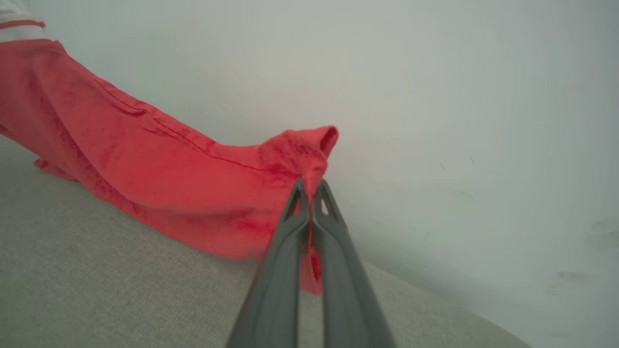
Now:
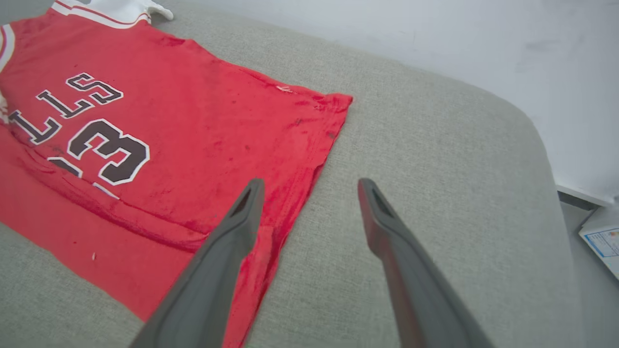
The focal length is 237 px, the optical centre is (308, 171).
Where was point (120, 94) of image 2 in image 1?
out of view
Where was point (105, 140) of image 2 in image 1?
out of view
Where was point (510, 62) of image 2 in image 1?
[522, 278]
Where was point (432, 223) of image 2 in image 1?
out of view
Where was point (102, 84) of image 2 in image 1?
out of view
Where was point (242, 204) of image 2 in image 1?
on the gripper
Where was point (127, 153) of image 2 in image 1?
out of view
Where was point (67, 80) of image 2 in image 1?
out of view
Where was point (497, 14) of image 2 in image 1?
[510, 236]
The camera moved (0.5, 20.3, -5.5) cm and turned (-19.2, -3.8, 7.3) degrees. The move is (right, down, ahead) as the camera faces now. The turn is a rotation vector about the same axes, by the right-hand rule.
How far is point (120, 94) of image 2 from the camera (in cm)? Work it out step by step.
Match in image 1: out of view, so can't triangulate
Depth by eye ~ 23.8 cm
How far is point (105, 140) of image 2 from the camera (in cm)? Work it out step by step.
Match in image 1: out of view, so can't triangulate
Depth by eye ~ 21.1 cm
